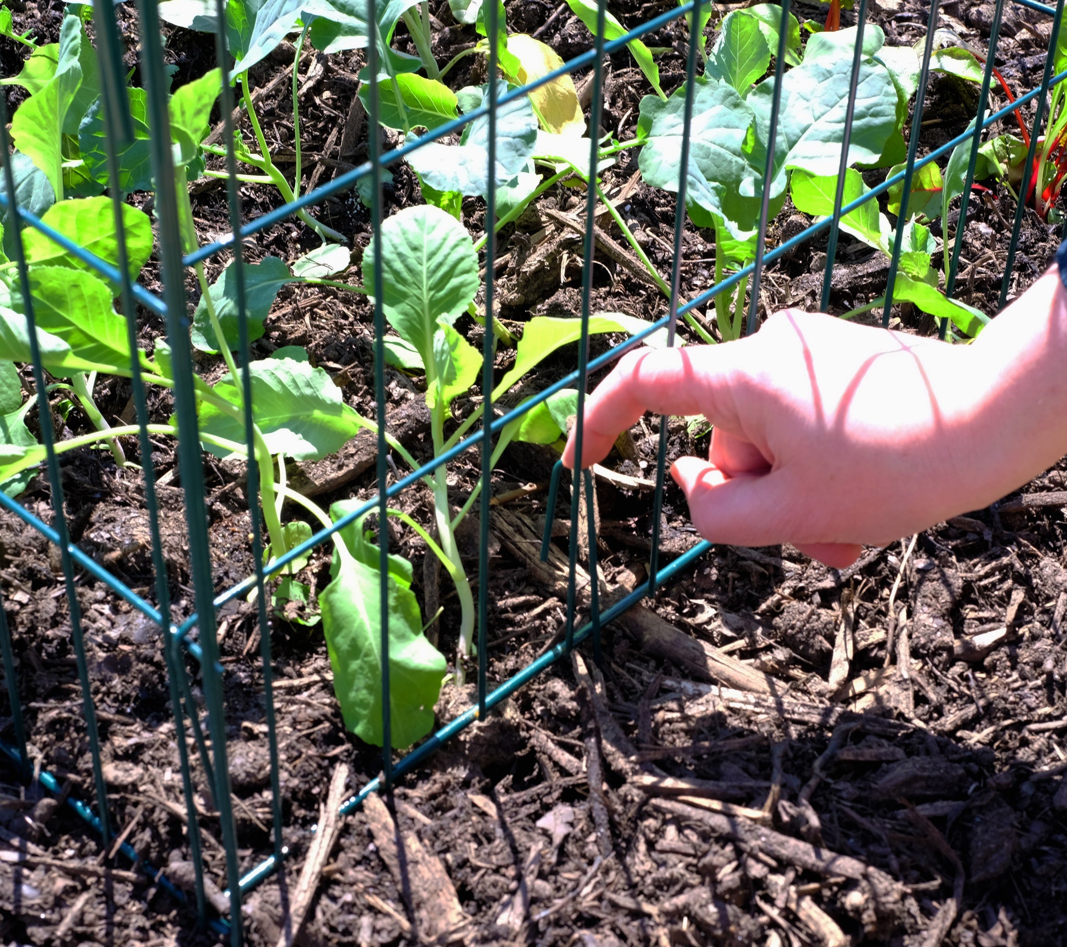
How far does the green leaf seen at column 368, row 656 lie from the point of view of this shot? ~67.7cm
Along the viewing direction, how far away is the wood stick on soil seen at column 634, row 617? ~77.3cm
how far away is the plant stem seen at column 297, row 109 from the green leaf seen at column 368, row 656 ~33.4cm
What's the distance between the wood stick on soil seen at column 634, row 617 and pixel column 112, row 814? ~21.6cm
Estimate how far from the lens the plant stem seen at column 297, row 109 is. ~91.0cm
How far does the camera sit from pixel column 112, row 814? ~69.1cm
